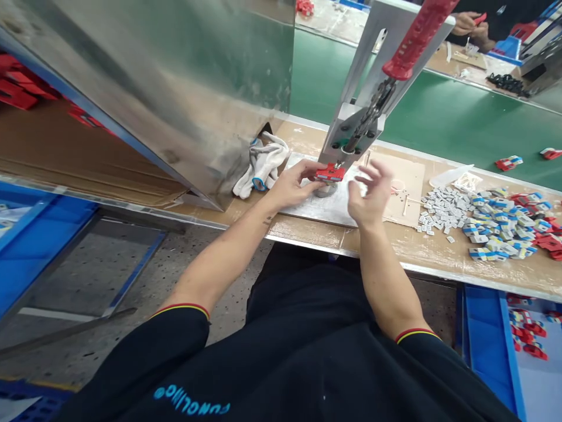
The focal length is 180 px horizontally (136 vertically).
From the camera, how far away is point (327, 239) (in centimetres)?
36.1

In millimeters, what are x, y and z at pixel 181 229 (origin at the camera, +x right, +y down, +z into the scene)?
(-541, 138, 1156)

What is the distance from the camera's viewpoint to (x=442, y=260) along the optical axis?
1.121 feet

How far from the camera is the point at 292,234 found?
1.208 ft

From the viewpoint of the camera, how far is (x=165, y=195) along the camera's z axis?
307 millimetres

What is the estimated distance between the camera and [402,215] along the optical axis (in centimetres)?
37.6

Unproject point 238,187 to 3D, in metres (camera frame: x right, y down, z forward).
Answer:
(-0.079, -0.061, 0.385)

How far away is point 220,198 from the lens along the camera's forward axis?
0.344 meters

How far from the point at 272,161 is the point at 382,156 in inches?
11.61

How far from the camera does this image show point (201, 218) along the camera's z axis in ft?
1.264

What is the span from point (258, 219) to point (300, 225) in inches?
3.81

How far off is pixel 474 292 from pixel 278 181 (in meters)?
0.751

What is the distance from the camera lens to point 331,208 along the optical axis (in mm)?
370

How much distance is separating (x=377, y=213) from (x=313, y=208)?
133mm

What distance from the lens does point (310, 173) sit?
0.332 m

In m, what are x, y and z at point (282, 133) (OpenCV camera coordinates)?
(0.008, -0.264, 0.480)

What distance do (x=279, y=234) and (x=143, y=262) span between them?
2.877 feet
